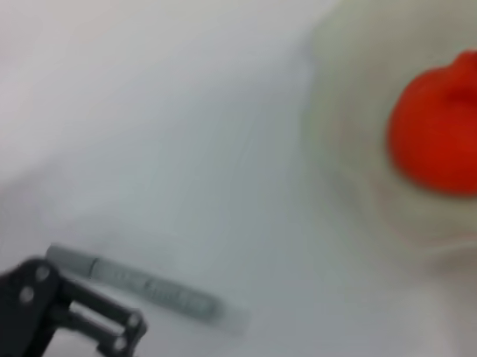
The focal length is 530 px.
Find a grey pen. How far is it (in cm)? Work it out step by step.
Location: (190, 302)
Edges: (47, 250), (222, 313)
Apparent span = √((222 - 47)² + (313 - 250)²) = 186 px
Real span ≈ 11.3 cm
Distance from the camera = focal length · real span / apparent span = 530 · 11.3 / 186 = 32.2 cm
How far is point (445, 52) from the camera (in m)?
0.349
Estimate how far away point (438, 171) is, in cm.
30.0
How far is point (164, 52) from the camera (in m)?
0.393
